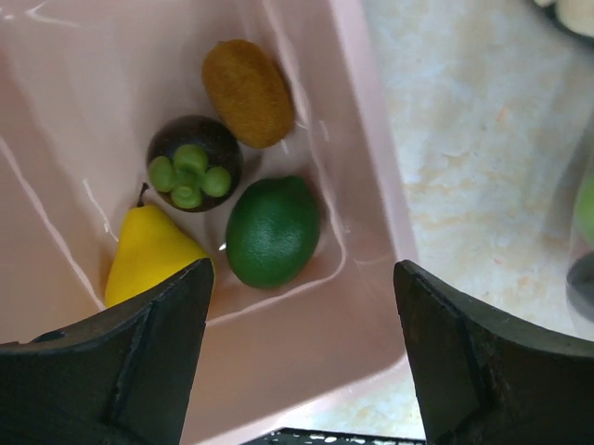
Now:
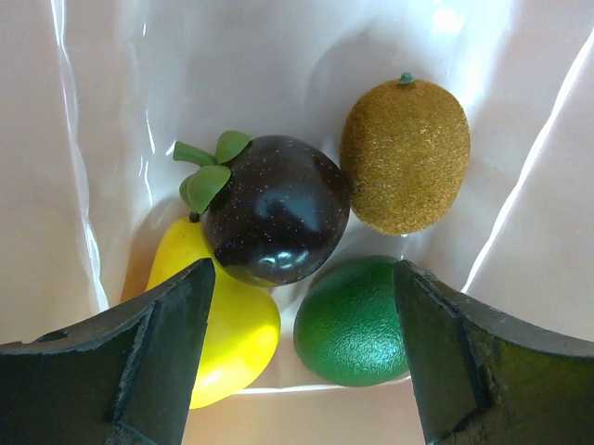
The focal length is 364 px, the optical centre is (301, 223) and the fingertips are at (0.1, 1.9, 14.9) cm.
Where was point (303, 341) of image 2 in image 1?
[237, 265]
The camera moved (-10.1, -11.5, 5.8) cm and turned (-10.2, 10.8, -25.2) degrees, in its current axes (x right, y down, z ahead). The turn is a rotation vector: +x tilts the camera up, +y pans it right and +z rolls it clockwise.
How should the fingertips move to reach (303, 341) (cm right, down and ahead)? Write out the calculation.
Match in image 1: (237, 265)
Lens distortion: small
Without the rotation = (237, 265) rotated by (10.2, -10.8, 25.2) degrees = (166, 154)
Shift in y = 154 - 341 = -187 px
Pixels from centre = 154 - 223 = -69 px
Depth = (focal length * move down - pixels from centre * move ahead) / shift = (364 * (-11.5) - (-69) * 5.8) / (-187) = (-4186 - (-400.2)) / (-187) = -3785.8 / (-187) = 20.2 cm
Right of the camera = (x - centre x) * depth / focal length = (303 - 301) * 20.2 / 364 = 0.1 cm
Down from the camera = (y - centre y) * depth / focal length = (341 - 223) * 20.2 / 364 = 6.5 cm
Offset = (right, down, depth) - fingertips = (0.1, 6.5, 20.2) - (0.1, 1.9, 14.9) = (0.0, 4.6, 5.3) cm
Is that point where the fingertips would close? no
